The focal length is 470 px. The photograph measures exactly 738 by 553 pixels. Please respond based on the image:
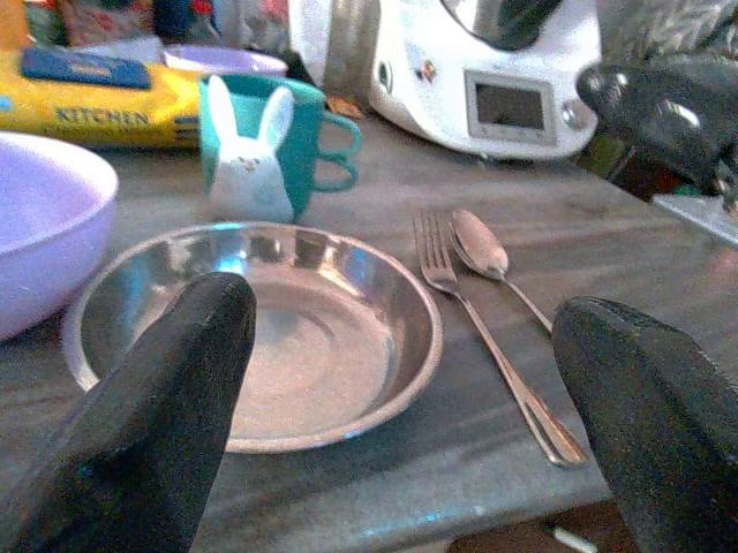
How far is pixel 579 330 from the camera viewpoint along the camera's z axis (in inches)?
3.58

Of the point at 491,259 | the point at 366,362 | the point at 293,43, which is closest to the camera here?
the point at 366,362

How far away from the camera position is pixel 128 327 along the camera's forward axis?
0.209 meters

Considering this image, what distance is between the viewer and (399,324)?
247mm

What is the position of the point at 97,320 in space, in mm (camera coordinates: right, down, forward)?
(-117, 21, 193)

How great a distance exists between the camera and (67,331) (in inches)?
7.01

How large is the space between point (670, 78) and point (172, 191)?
32.3cm

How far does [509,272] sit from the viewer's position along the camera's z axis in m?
0.344

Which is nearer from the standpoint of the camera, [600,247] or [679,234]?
[600,247]

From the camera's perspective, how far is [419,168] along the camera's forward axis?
0.512 metres

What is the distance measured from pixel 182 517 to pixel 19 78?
1.362 ft

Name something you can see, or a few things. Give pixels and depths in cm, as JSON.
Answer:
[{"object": "steel bowl", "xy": [266, 327], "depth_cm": 24.1}]

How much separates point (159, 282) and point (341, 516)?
5.60 inches

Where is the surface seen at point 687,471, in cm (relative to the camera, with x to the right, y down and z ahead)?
(4.2, 2.7, 6.1)

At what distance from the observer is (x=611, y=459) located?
0.259 ft

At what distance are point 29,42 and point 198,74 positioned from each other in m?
0.183

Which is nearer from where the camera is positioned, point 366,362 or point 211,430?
point 211,430

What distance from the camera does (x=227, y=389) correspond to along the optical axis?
84 millimetres
